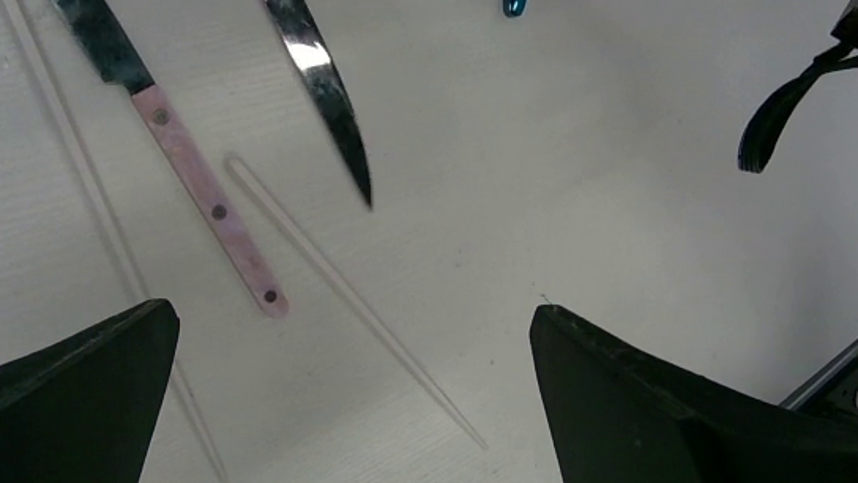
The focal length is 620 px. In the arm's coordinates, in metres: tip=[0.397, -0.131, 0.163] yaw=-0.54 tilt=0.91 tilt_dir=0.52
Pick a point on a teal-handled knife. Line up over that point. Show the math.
Teal-handled knife: pixel (286, 7)
Where the gripper would land: (195, 250)
Error right in the image ≈ 0.042 m
Error up in the image ≈ 0.105 m
Image right, in the arm's axes = (cos(yaw), sin(yaw)) = (cos(-0.54), sin(-0.54)) = (0.858, -0.514)
Image up, in the arm's axes = (-sin(yaw), cos(yaw)) = (0.514, 0.858)
Move = error right * image right + error up * image up = 0.042 * (0.858, -0.514) + 0.105 * (0.514, 0.858) = (0.090, 0.069) m
Target = tip + move = (0.397, -0.131) + (0.090, 0.069) = (0.487, -0.062) m
Distance to move = sqrt(0.090^2 + 0.069^2) = 0.113 m
Lined up before moving (within 0.02 m)? 0.113 >= 0.02, so no
